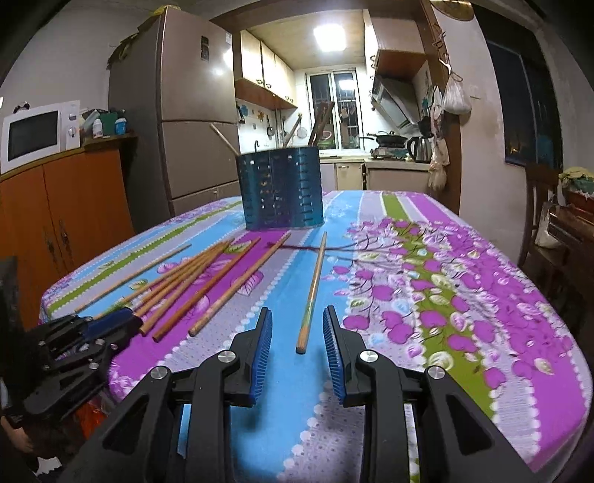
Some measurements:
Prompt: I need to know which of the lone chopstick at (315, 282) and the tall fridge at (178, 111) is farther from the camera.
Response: The tall fridge sits farther back.

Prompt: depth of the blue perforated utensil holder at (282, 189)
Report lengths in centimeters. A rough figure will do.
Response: The blue perforated utensil holder at (282, 189) sits about 37 centimeters away.

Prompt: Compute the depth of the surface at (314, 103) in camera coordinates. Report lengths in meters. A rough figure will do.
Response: Around 3.01 meters.

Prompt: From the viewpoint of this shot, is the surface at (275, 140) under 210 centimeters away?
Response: no

